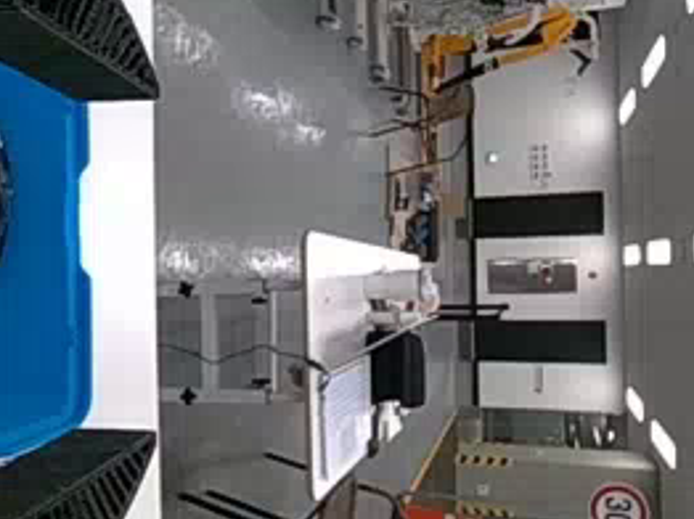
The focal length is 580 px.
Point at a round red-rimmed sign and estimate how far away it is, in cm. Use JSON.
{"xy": [618, 504], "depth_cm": 453.3}
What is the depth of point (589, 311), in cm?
788.2
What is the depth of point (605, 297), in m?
7.825
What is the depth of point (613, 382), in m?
7.931
